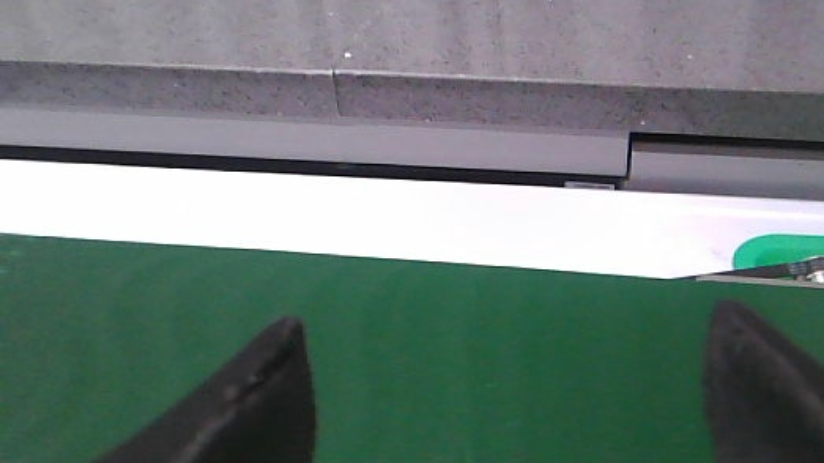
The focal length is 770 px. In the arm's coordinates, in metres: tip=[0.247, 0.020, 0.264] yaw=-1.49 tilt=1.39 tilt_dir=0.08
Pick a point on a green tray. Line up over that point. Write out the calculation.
Green tray: pixel (489, 394)
Where the gripper would land: below the image
Offset right in the image ≈ -0.014 m
Offset up in the image ≈ 0.162 m
Image right, in the arm's axes = (cos(yaw), sin(yaw)) = (cos(-1.49), sin(-1.49)) = (0.081, -0.997)
Image up, in the arm's axes = (-sin(yaw), cos(yaw)) = (0.997, 0.081)
Move = offset right × image right + offset up × image up = -0.014 × (0.081, -0.997) + 0.162 × (0.997, 0.081) = (0.160, 0.027) m
New position = tip + move = (0.247, 0.020) + (0.160, 0.027) = (0.407, 0.047) m
Length of the move = √(0.160² + 0.027²) = 0.162 m
Lined up already (within 0.02 m)? 0.162 ≥ 0.02, so no
